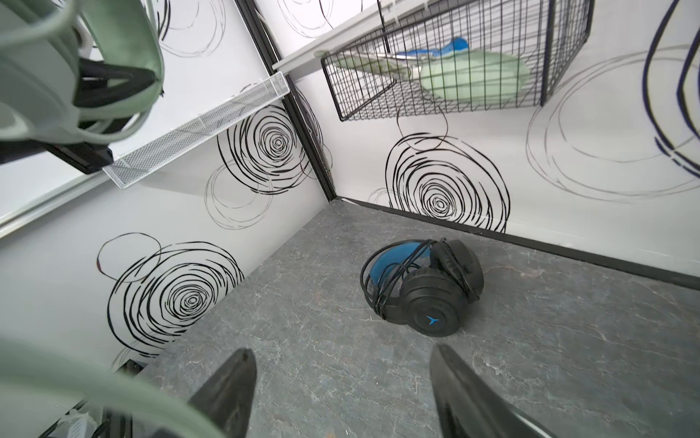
**Question:** Can you tell me whether the spot at (449, 295) or the spot at (405, 216) is closer to the camera?
**Answer:** spot at (449, 295)

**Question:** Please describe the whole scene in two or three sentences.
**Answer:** A headset with its cord bundled up rests on a grey, stone-patterned surface in a corner between white walls decorated with black scribbled circles. A dark wire basket holding a pale green item and something blue hangs on the wall above it. Parts of the gripper and other pale green objects show blurred at the edges of the view.

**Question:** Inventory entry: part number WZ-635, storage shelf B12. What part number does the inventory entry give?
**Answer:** The part number is WZ-635.

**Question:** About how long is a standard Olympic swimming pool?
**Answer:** 50 metres

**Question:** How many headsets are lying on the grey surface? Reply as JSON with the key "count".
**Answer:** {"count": 1}

**Question:** which is nearer, the black headphones seen at (423, 288) or the spot at (418, 263)
**Answer:** black headphones seen at (423, 288)

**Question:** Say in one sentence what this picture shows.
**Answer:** It shows a gripper's view of a black and blue headset lying on a grey surface beside white walls with swirling circle patterns.

